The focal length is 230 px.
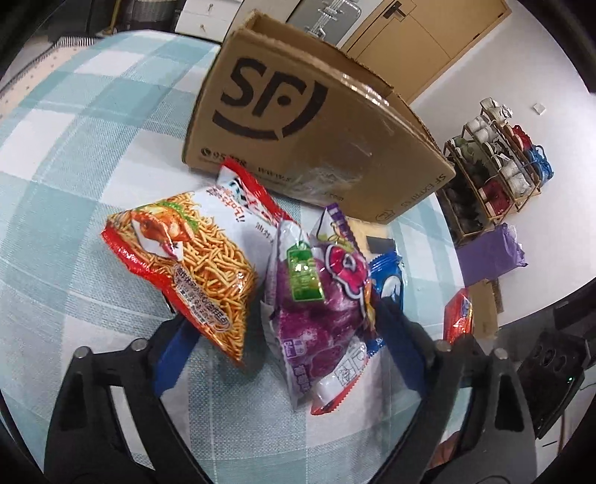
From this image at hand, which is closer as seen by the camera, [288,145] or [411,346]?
[411,346]

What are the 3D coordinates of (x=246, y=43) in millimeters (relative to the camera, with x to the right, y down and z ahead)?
(-21, -90, 79)

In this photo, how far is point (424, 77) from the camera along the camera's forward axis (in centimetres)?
166.1

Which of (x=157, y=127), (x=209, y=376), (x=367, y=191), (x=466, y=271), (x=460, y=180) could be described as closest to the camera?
(x=209, y=376)

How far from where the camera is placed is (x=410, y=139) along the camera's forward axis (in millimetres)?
131

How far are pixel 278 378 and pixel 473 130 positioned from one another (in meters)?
1.834

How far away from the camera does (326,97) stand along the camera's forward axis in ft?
0.348

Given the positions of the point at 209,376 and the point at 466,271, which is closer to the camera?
the point at 209,376

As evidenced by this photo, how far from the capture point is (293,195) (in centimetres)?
16.9

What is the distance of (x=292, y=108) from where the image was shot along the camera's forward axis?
0.111 metres

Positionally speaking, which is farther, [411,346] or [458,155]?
[458,155]

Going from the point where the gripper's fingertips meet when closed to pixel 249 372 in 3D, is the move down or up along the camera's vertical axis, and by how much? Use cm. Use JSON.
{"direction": "down", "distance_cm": 3.6}

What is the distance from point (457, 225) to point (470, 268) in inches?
12.09

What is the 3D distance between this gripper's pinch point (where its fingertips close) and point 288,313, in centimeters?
5.5

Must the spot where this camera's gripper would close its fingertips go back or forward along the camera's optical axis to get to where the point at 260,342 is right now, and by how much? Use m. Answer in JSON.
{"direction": "back", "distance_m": 0.019}

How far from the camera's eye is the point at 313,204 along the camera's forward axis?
0.179 m

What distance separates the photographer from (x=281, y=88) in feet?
0.329

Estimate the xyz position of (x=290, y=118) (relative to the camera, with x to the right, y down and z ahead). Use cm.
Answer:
(0.0, -6.5, 11.7)

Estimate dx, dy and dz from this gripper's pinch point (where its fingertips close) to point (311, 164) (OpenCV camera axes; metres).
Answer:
(0.014, -0.081, 0.016)

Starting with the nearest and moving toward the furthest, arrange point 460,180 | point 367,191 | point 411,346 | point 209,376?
point 411,346
point 209,376
point 367,191
point 460,180

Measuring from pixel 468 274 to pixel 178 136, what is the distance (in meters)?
1.611

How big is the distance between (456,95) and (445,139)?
550 mm

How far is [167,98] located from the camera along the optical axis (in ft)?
0.502

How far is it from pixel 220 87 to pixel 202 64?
0.177 metres

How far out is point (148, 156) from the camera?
0.124 m

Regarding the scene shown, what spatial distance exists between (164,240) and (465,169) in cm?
179.6

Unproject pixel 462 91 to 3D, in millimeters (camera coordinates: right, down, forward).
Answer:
(1675, -1400, 1435)
